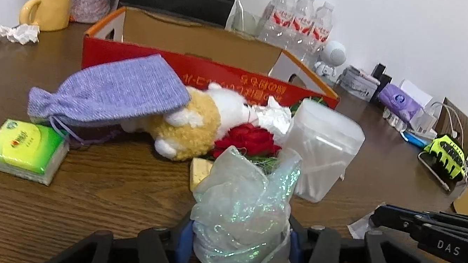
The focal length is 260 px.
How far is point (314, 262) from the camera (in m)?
0.076
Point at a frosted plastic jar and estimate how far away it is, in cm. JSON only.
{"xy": [326, 148], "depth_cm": 22.1}
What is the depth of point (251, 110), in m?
0.271
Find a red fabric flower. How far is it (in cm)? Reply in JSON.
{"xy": [248, 140], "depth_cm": 22.5}
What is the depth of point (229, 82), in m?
0.289
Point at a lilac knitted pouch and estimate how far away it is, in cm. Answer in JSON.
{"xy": [111, 96], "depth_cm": 19.1}
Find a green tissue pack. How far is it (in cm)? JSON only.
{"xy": [25, 152], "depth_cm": 14.5}
